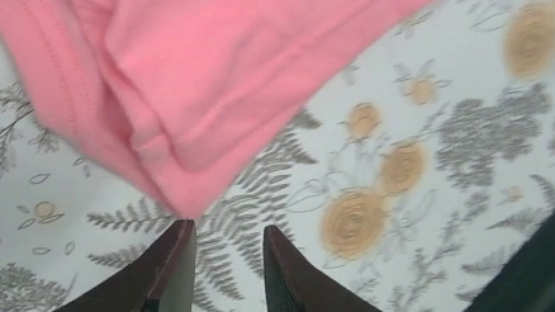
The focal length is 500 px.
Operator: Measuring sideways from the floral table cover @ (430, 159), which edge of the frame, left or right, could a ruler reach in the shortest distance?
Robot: right
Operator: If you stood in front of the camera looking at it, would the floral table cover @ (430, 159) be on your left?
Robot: yes
